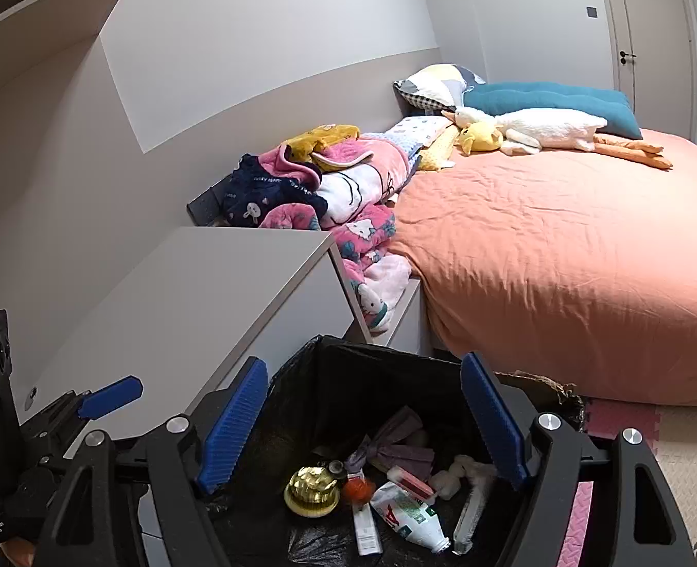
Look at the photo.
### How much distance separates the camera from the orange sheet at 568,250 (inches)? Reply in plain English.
The orange sheet at 568,250 appears at a camera distance of 26.9 in.

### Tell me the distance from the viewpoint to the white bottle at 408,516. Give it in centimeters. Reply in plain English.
Relative to the camera, the white bottle at 408,516 sits at a depth of 35.7 cm.

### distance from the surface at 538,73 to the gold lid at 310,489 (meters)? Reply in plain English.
Measured in 3D, the distance from the surface at 538,73 to the gold lid at 310,489 is 2.949 m.

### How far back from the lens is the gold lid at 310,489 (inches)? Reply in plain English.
The range from the camera to the gold lid at 310,489 is 15.6 in.

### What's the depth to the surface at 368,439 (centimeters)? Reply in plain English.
The range from the camera to the surface at 368,439 is 48.5 cm.

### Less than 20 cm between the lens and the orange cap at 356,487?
no

